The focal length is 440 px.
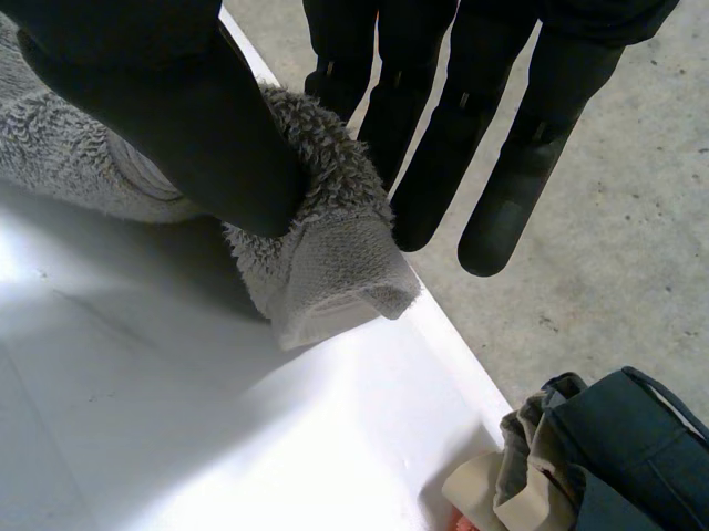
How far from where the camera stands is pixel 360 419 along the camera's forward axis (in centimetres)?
26.6

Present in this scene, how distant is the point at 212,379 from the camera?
191mm

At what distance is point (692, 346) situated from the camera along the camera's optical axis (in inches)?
20.73

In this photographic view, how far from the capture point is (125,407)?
0.152 meters

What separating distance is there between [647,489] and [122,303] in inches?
9.60

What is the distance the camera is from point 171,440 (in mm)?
158

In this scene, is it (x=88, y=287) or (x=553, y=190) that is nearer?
(x=88, y=287)

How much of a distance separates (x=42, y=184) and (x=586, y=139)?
583 mm

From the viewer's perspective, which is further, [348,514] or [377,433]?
[377,433]

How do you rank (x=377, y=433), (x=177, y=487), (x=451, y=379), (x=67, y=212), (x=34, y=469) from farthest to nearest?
(x=451, y=379) → (x=377, y=433) → (x=67, y=212) → (x=177, y=487) → (x=34, y=469)

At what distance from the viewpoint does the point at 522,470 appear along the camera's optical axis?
240 mm

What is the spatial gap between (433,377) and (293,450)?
0.782ft

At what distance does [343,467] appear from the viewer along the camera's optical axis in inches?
8.87

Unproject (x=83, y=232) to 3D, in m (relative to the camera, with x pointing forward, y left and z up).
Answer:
(0.184, 0.114, 0.012)

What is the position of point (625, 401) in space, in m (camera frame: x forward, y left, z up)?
(0.211, -0.134, -0.068)

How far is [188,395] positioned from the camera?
176 millimetres

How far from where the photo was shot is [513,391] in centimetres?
60.5

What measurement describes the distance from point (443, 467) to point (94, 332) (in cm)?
25.6

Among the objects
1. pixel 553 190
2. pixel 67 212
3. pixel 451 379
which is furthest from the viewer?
pixel 553 190

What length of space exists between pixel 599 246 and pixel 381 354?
37.1cm

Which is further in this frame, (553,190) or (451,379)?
(553,190)

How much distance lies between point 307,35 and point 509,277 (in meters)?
0.477

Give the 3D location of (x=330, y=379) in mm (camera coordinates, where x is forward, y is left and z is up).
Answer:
(267, 12, -72)
